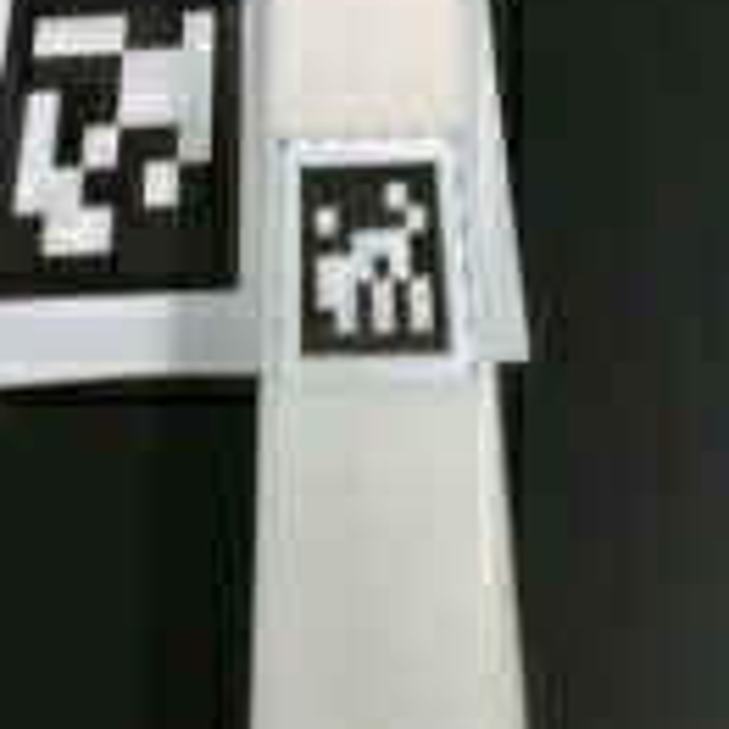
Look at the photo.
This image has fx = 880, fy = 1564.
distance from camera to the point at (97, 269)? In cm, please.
15.6 cm
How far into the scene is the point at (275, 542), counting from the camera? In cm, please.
10.3 cm
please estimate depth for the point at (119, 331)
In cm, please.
15.2 cm
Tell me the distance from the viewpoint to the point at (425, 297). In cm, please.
11.8 cm
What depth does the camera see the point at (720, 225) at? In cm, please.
16.5 cm
